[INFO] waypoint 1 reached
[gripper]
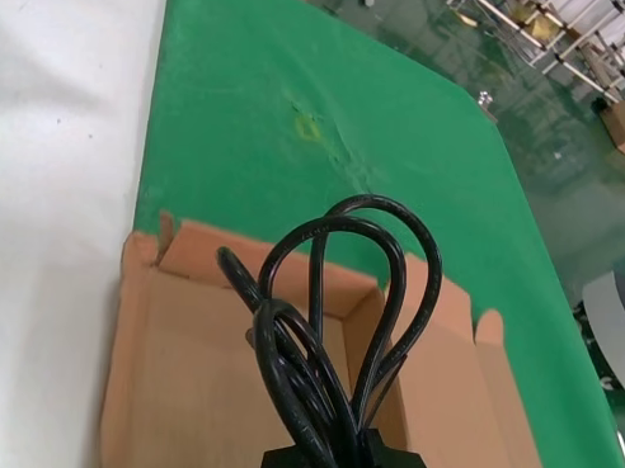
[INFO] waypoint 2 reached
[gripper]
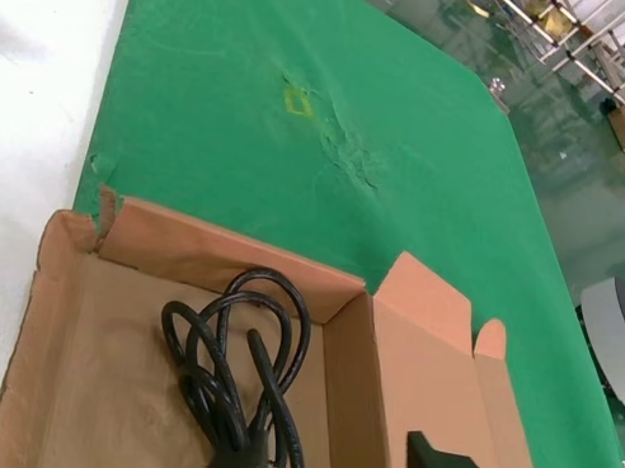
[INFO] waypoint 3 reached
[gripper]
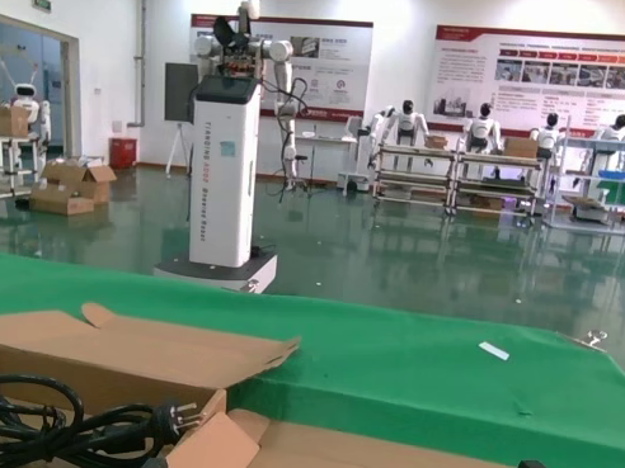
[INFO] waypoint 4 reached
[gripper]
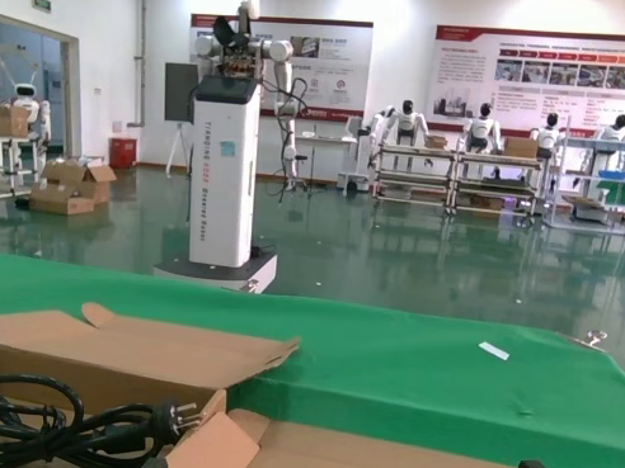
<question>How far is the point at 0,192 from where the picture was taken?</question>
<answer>Somewhere near 4.959 m.</answer>
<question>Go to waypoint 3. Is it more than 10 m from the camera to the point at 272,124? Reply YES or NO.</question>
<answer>NO</answer>
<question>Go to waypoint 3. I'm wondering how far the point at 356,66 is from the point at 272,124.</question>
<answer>That's roughly 1.301 m.</answer>
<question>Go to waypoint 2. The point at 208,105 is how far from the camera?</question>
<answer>Somewhere near 0.432 m.</answer>
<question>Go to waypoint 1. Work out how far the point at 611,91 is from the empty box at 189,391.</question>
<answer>Somewhere around 5.294 m.</answer>
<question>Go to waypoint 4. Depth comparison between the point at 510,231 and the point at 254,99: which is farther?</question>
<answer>The farther one is the point at 510,231.</answer>
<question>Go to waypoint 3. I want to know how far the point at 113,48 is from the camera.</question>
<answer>The depth is 6.601 m.</answer>
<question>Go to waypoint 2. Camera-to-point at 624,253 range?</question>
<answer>The camera is 3.163 m from the point at 624,253.</answer>
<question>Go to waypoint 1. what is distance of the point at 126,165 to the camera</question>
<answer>Approximately 0.416 m.</answer>
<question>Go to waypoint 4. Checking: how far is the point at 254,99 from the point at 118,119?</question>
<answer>~5.016 m</answer>
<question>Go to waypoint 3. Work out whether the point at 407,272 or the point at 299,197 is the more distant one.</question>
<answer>Farther: the point at 299,197</answer>
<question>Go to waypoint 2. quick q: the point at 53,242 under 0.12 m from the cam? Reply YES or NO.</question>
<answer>NO</answer>
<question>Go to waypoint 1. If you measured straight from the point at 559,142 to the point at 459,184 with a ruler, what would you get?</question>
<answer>Close to 3.409 m.</answer>
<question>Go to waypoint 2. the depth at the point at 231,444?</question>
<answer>The point at 231,444 sits about 0.259 m away.</answer>
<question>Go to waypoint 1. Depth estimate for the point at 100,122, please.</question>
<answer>Roughly 0.428 m.</answer>
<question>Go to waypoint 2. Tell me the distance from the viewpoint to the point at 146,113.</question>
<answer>0.388 m.</answer>
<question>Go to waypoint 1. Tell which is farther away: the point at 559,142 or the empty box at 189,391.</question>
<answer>Farther: the point at 559,142</answer>
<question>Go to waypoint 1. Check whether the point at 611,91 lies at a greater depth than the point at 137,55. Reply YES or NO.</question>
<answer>YES</answer>
